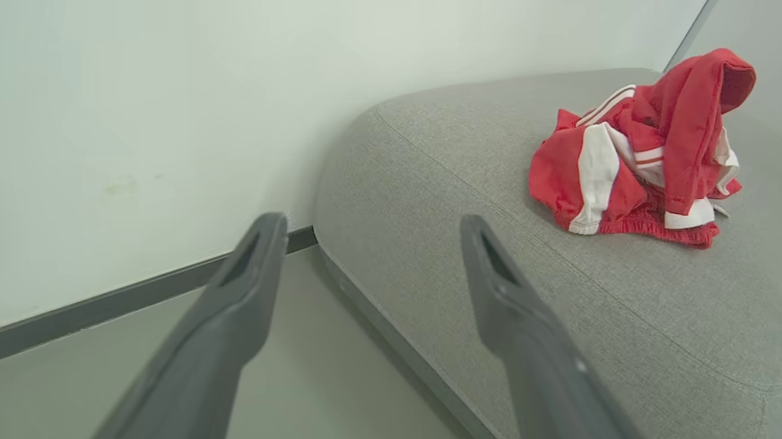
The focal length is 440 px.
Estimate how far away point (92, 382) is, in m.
0.52
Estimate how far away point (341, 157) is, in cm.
57.7
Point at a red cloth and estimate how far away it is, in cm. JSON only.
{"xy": [632, 162], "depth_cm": 39.7}
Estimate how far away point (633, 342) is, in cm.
37.5
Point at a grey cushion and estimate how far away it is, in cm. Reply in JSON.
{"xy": [684, 316], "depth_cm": 37.5}
